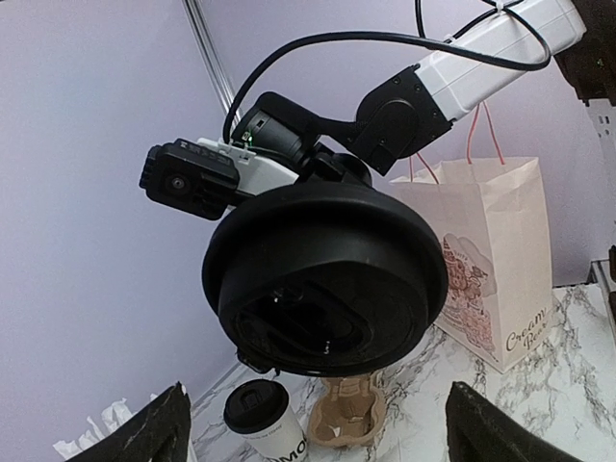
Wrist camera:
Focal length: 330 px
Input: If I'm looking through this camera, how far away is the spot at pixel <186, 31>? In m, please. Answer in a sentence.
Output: The spot at pixel <186, 31> has a depth from the camera of 0.701 m.
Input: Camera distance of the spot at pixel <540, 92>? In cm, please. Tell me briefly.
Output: The depth of the spot at pixel <540, 92> is 43.1 cm.
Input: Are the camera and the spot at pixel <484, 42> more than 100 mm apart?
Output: yes
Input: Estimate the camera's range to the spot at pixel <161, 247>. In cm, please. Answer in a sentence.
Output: Along the camera's viewing axis, the spot at pixel <161, 247> is 61.2 cm out.
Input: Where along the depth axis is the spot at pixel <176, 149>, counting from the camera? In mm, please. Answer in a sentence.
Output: The spot at pixel <176, 149> lies at roughly 161 mm from the camera.
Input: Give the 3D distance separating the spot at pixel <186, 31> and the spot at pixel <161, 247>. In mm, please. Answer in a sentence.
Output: The estimated distance from the spot at pixel <161, 247> to the spot at pixel <186, 31> is 578 mm.
